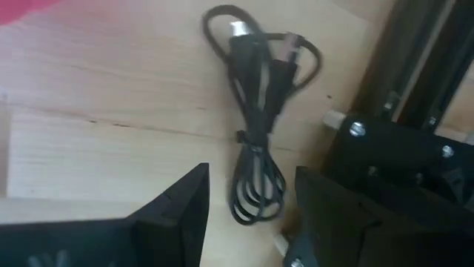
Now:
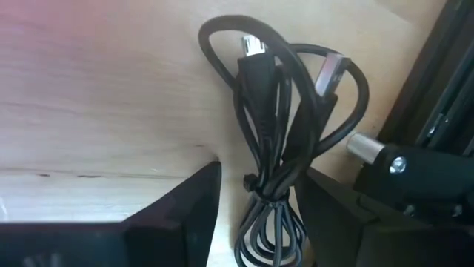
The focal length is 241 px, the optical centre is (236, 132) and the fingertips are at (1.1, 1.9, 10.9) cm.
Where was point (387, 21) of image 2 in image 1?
[345, 18]
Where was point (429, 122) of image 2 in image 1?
[385, 98]
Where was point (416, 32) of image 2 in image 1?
[370, 27]
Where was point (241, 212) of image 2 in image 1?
[233, 164]
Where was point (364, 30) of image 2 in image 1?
[327, 25]
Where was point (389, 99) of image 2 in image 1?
[355, 81]
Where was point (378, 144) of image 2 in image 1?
[343, 115]
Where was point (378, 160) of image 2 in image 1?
[343, 126]
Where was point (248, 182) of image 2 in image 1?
[238, 135]
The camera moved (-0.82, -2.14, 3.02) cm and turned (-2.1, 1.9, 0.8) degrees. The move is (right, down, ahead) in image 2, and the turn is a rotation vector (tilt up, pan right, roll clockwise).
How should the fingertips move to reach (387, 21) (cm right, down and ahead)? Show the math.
Same point in image 1: (345, 18)
Lens distortion: small
Corrected for the turn = (345, 18) rotated by (2.1, -1.9, -0.8) degrees = (336, 7)
Shift in x = 336 - 387 = -51 px
Pixels from centre = 336 - 236 = 100 px
Depth = (focal length * move right - pixels from centre * move ahead) / shift = (241 * (-0.82) - 100 * 3.02) / (-51) = (-197.62 - 302) / (-51) = -499.62 / (-51) = 9.8 cm
Right of the camera = (x - centre x) * depth / focal length = (387 - 236) * 9.8 / 241 = 6.1 cm
Down from the camera = (y - centre y) * depth / focal length = (21 - 132) * 9.8 / 241 = -4.5 cm
Offset = (right, down, depth) - fingertips = (6.1, -4.5, 9.8) - (1.1, 1.9, 10.9) = (5.0, -6.4, -1.1) cm
Between the fingers? no
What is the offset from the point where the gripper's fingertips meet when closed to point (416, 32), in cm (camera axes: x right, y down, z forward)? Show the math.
Same point in image 1: (370, 27)
Lens distortion: small
Corrected for the turn = (370, 27) rotated by (2.1, -1.9, -0.8) degrees = (360, 16)
Shift in x = 360 - 416 = -56 px
Pixels from centre = 360 - 236 = 124 px
Depth = (focal length * move right - pixels from centre * move ahead) / shift = (241 * (-0.82) - 124 * 3.02) / (-56) = (-197.62 - 374.48) / (-56) = -572.1 / (-56) = 10.2 cm
Right of the camera = (x - centre x) * depth / focal length = (416 - 236) * 10.2 / 241 = 7.6 cm
Down from the camera = (y - centre y) * depth / focal length = (32 - 132) * 10.2 / 241 = -4.2 cm
Offset = (right, down, depth) - fingertips = (7.6, -4.2, 10.2) - (1.1, 1.9, 10.9) = (6.5, -6.1, -0.7) cm
Between the fingers? no
